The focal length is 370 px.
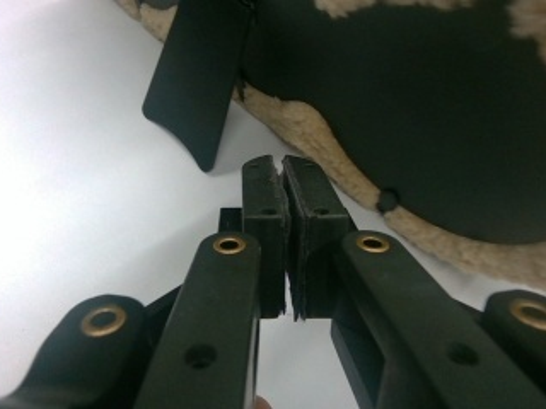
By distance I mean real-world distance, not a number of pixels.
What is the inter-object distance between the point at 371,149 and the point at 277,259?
8.8cm

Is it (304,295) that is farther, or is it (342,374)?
(342,374)

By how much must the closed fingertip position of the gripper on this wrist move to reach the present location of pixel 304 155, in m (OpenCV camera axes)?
(0.016, -0.019, 0.075)

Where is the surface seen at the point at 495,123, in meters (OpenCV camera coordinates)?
(0.067, -0.024, 0.114)

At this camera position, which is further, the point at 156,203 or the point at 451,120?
the point at 156,203

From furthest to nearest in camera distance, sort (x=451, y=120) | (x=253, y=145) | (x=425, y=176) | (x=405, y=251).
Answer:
1. (x=253, y=145)
2. (x=425, y=176)
3. (x=451, y=120)
4. (x=405, y=251)

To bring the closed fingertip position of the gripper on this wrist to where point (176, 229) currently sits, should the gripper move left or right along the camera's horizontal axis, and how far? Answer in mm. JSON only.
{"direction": "left", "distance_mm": 39}

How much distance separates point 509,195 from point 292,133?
0.293 feet

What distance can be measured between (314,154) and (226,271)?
0.373 feet

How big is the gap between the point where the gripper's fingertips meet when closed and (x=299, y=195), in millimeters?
17

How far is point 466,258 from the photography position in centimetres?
15.3

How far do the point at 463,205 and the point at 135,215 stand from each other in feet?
0.42

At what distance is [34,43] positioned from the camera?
19.6cm

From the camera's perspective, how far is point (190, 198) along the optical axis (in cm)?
16.0

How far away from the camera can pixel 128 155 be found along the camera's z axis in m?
0.17

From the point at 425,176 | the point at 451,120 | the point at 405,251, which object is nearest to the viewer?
the point at 405,251

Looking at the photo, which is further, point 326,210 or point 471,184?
point 471,184

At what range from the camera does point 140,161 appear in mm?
167

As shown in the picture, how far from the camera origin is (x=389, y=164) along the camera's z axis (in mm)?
153

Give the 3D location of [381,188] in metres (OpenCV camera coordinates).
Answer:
(0.047, -0.007, 0.165)

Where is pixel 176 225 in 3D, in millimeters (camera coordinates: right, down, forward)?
(-40, 9, 152)

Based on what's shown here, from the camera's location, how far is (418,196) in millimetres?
153

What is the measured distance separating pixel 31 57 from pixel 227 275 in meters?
0.20

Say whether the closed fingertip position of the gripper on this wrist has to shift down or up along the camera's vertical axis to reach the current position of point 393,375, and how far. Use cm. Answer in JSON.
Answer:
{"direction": "down", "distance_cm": 3.0}

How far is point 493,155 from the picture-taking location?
0.398ft

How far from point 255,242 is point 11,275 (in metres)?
0.11

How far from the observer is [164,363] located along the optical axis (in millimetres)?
49
